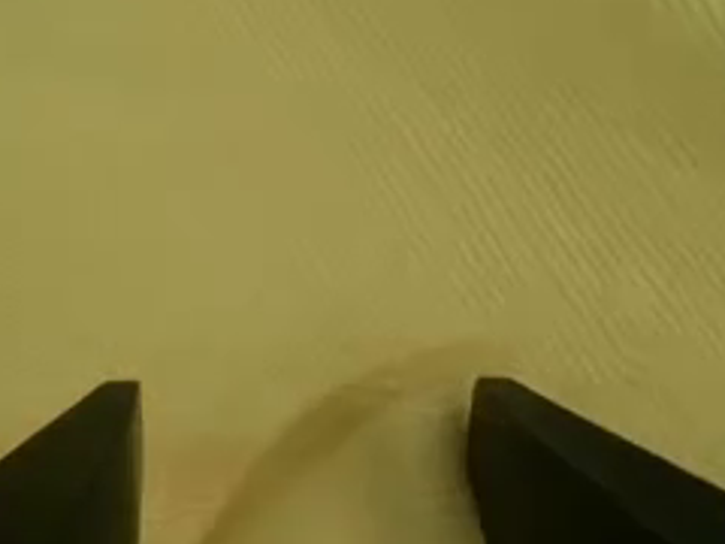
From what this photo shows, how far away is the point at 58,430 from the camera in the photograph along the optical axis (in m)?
0.088

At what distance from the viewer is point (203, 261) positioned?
0.418 ft

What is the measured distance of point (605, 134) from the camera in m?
0.132

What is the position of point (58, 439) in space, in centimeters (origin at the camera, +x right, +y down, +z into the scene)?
(-2.8, 1.5, 8.6)

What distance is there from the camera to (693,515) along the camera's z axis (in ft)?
0.252

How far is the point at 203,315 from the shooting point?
125 millimetres

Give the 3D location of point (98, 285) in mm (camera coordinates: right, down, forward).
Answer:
(-35, 2, 127)

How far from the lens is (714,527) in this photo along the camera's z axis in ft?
0.247

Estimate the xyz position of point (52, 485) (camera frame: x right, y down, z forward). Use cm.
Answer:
(-2.5, 1.7, 7.6)

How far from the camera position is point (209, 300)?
12.6 centimetres

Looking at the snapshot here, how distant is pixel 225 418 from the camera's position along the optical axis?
0.122m

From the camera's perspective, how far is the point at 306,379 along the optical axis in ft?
0.407
